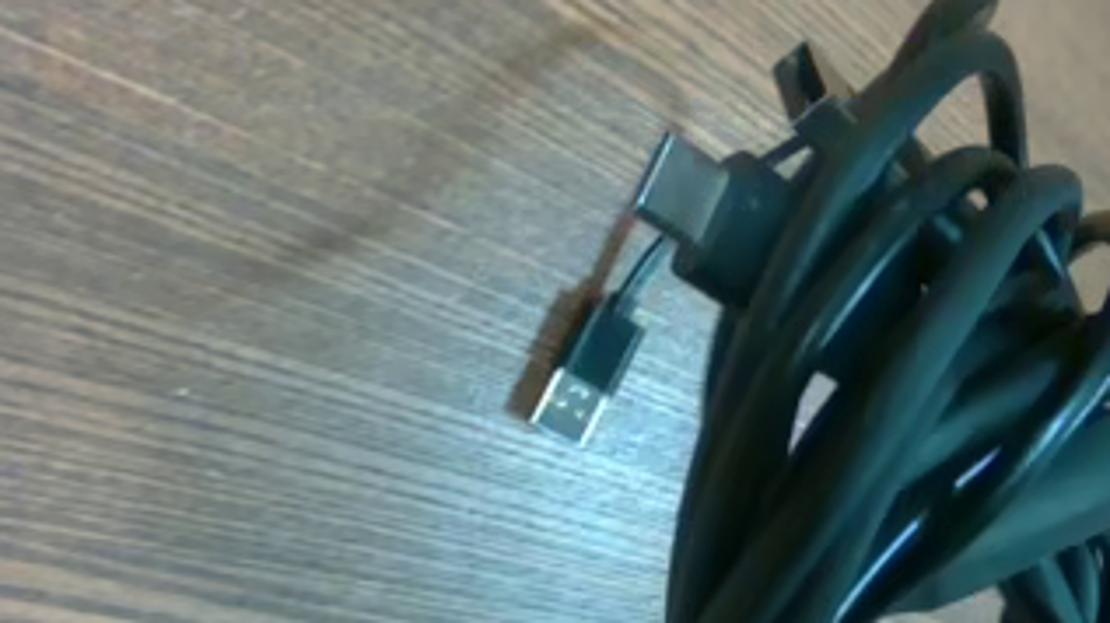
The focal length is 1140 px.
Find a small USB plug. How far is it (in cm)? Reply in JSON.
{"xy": [597, 358], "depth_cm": 24.3}
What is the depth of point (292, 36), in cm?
18.9
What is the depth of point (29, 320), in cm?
17.2
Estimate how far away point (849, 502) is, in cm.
8.9
